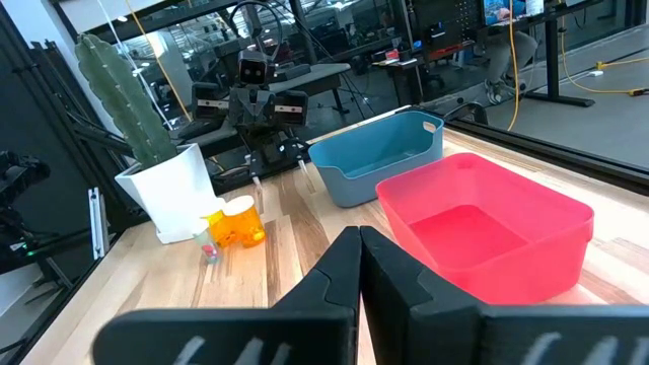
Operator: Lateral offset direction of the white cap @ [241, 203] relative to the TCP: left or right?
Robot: Going by the photo, left.
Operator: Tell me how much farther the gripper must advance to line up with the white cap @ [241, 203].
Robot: Approximately 362 mm.
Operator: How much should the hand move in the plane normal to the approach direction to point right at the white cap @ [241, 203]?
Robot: Go 149 mm to the left and 149 mm down.
